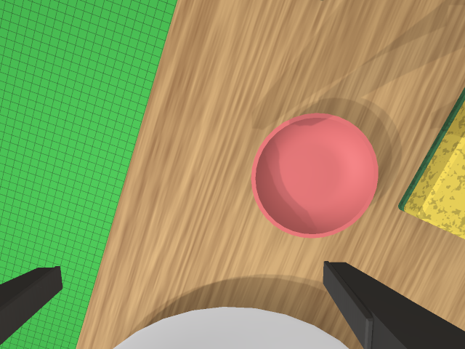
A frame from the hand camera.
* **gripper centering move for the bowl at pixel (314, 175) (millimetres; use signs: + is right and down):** 78, -25
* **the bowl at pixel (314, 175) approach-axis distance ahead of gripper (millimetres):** 96
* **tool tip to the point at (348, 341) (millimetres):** 191
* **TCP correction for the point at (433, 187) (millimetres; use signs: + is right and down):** 151, -20
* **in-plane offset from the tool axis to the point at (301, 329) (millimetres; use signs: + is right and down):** 67, 88
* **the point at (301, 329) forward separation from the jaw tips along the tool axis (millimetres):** 79
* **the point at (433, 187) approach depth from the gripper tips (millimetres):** 75
